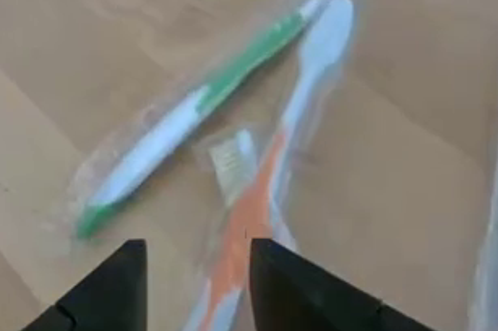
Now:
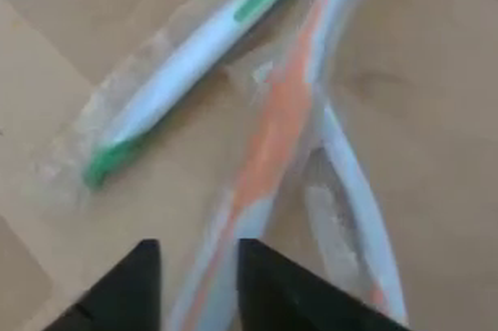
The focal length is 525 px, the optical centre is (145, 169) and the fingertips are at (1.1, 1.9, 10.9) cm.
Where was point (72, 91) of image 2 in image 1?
[64, 160]
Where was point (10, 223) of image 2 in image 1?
[15, 267]
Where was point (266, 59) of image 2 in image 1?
[220, 141]
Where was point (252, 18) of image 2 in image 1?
[210, 108]
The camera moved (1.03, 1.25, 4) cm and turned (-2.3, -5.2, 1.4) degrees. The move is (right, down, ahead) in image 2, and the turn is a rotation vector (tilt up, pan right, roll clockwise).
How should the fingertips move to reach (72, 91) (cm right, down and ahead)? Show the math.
Same point in image 1: (64, 160)
Lens distortion: small
Corrected for the turn = (64, 160) rotated by (2.3, 5.2, -1.4) degrees = (112, 140)
Parallax in y = 140 − 91 = 49 px
Pixels from centre = 140 − 169 = -29 px
Depth = (focal length × move down − pixels from centre × move ahead) / parallax = (525 × 1.25 − (-29) × 4) / 49 = (656.25 − (-116)) / 49 = 772.25 / 49 = 15.8 cm
Right of the camera = (x − centre x) × depth / focal length = (72 − 145) × 15.8 / 525 = -2.2 cm
Down from the camera = (y − centre y) × depth / focal length = (91 − 169) × 15.8 / 525 = -2.3 cm
Offset = (right, down, depth) − fingertips = (-2.2, -2.3, 15.8) − (1.1, 1.9, 10.9) = (-3.3, -4.2, 4.9) cm
Would closing now pinch that exact spot? no
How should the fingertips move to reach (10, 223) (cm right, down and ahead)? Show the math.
Same point in image 1: (15, 267)
Lens distortion: small
Corrected for the turn = (15, 267) rotated by (2.3, 5.2, -1.4) degrees = (67, 246)
Parallax in x = 67 − 10 = 57 px
Pixels from centre = 67 − 145 = -78 px
Depth = (focal length × move right − pixels from centre × move ahead) / parallax = (525 × 1.03 − (-78) × 4) / 57 = (540.75 − (-312)) / 57 = 852.75 / 57 = 15.0 cm
Right of the camera = (x − centre x) × depth / focal length = (10 − 145) × 15.0 / 525 = -3.9 cm
Down from the camera = (y − centre y) × depth / focal length = (223 − 169) × 15.0 / 525 = 1.5 cm
Offset = (right, down, depth) − fingertips = (-3.9, 1.5, 15.0) − (1.1, 1.9, 10.9) = (-5.0, -0.4, 4.1) cm
Would closing now pinch that exact spot? no
